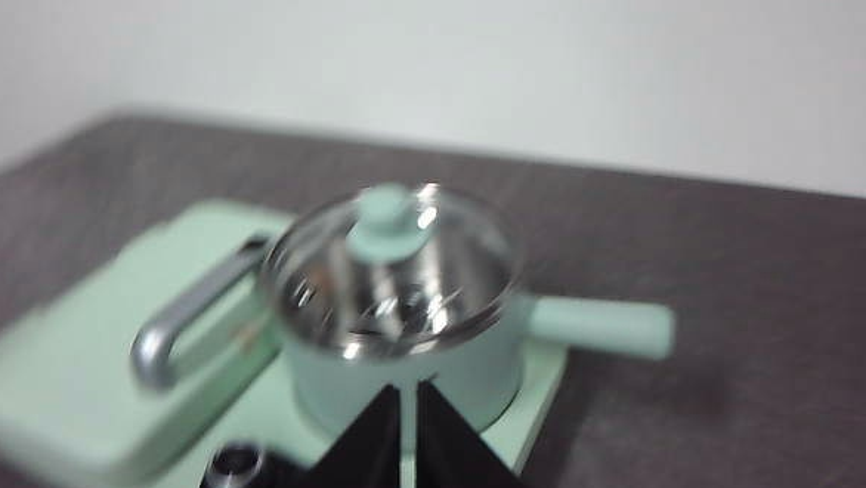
Forward distance along the gripper's axis, fingertips to the dial at 234,473?
19.3 centimetres

How far is the dial at 234,473 displaced vertically from the end effector's aim, in the end effector frame?
down 17.7 centimetres

How far across, left or right, is the dial at 234,473 from the jaws?
left 9.4 centimetres

Figure out whether the flat griddle at 98,374 lies left or right of the hand.
left

How far in front of the tool tip does the flat griddle at 98,374 sit along the gripper's axis, ignoring sideways offset?
26.1 centimetres

